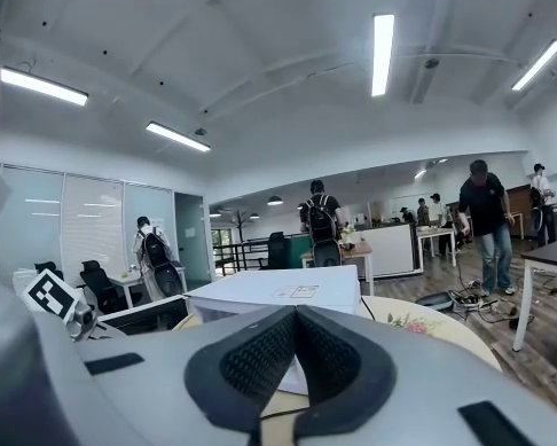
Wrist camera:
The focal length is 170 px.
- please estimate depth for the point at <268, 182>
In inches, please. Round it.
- Around 155in.
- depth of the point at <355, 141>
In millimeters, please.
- Around 3134mm.
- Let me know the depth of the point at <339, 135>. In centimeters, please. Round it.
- Around 326cm.
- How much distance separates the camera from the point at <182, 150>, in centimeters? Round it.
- Around 415cm.
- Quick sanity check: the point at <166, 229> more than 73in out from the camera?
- Yes.
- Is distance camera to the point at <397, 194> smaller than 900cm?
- Yes.
